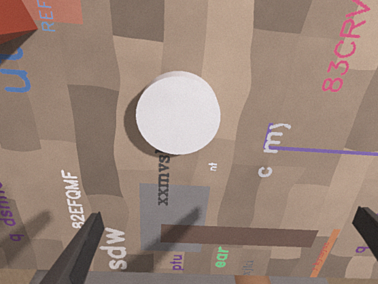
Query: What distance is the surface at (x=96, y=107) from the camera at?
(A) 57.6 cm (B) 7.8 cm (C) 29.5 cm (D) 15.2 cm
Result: D
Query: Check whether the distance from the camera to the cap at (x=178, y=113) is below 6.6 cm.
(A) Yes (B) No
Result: B
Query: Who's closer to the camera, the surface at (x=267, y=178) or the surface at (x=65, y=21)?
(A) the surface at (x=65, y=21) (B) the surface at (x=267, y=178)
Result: A
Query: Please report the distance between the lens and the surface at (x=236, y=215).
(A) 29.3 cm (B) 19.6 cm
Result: B
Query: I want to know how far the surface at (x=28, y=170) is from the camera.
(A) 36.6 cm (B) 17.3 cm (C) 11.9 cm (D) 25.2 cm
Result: B
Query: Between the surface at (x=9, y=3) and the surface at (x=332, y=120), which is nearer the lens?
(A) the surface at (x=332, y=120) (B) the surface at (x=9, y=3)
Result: B
